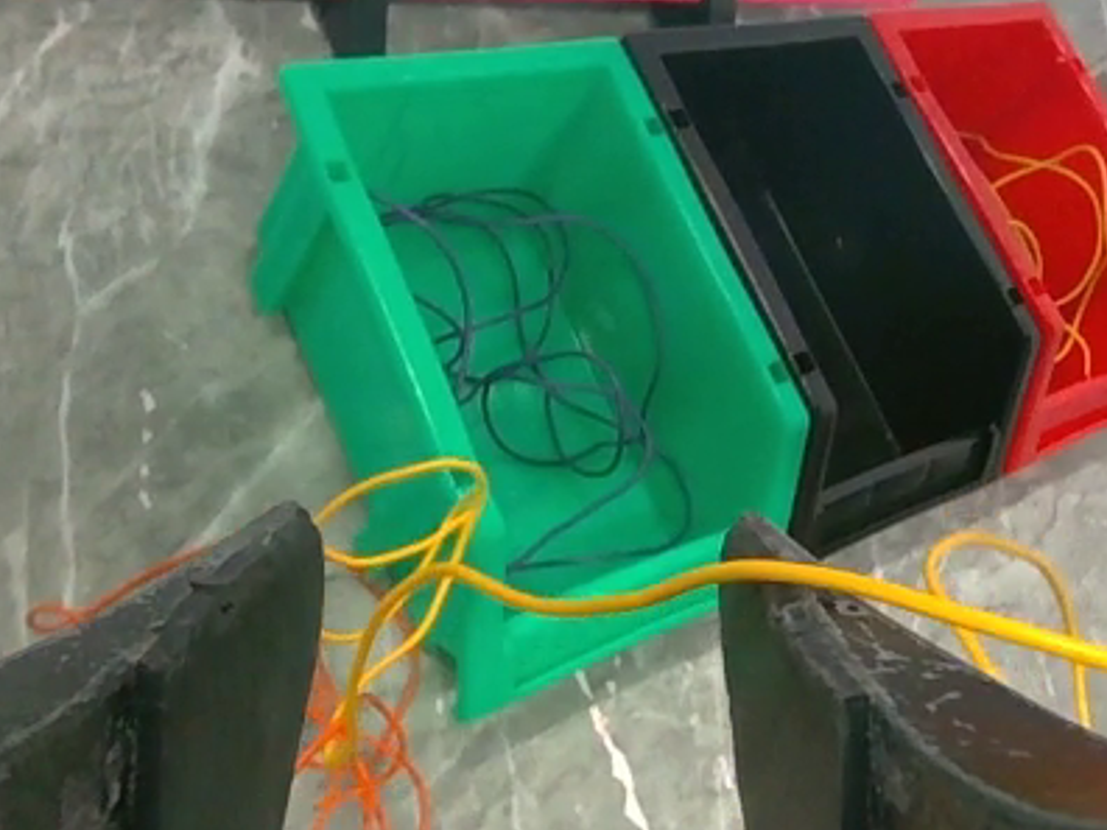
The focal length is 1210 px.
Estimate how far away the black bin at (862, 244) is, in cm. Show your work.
Actual span: about 18.0 cm
Opposite edges: (777, 27), (938, 501)
Span in pixels = sqrt((938 - 777)^2 + (501 - 27)^2) = 501 px
Distance = focal length * actual span / span in pixels = 1210 * 18.0 / 501 = 43.5 cm
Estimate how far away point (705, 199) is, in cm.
38.1
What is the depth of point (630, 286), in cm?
40.1
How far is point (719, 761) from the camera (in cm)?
39.3
